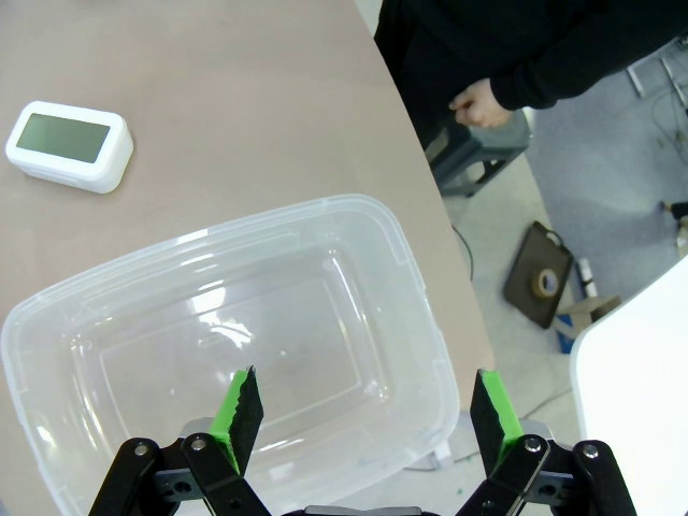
What distance is point (x=26, y=283) from the camera at in inches? Leave out the unit. 11.8
Is point (x=492, y=38) or point (x=617, y=129) the nearer one? point (x=492, y=38)
What's the distance to point (x=208, y=143) from the camera position in inches? Leave out the unit. 14.5
Looking at this photo, what's the depth of point (x=424, y=269) in inches? Leave out the unit. 15.8
Say the depth of point (x=256, y=283). Use inches. Leave out the unit. 14.1
Estimate how far from the lens point (x=298, y=156) is. Use inches. Leave out the unit. 15.3
How far apart, point to point, are point (x=424, y=269) and point (x=298, y=156) in inches? Leave out the unit. 6.9
